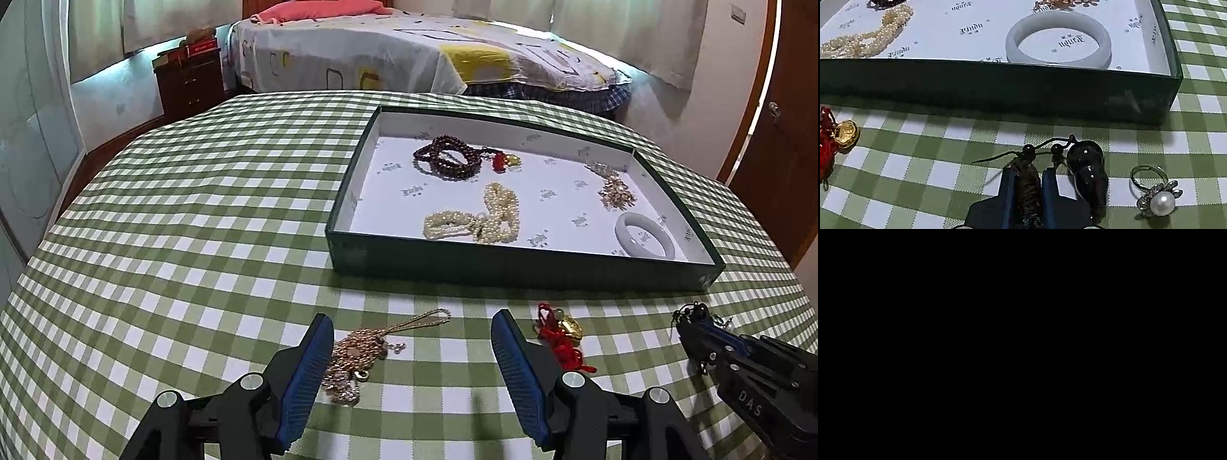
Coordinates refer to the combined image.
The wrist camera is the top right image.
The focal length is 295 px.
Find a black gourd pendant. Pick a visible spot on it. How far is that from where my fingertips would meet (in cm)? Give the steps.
Where the fingertips would meet: at (1031, 186), depth: about 12.9 cm
Black gourd pendant: at (1088, 172), depth: about 12.0 cm
Forward = object depth - fingertip depth = 12.0 - 12.9 = -0.9 cm
Right of the fingertips: about 2.4 cm
Down from the fingertips: about -0.8 cm
Total distance = sqrt(forward^2 + right^2 + down^2) = sqrt((-0.9)^2 + 2.4^2 + (-0.8)^2) = 2.7 cm
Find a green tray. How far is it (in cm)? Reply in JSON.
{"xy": [981, 89], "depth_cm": 14.9}
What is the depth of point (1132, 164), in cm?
13.5
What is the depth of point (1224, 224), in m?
0.11
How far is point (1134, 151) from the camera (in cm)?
14.0
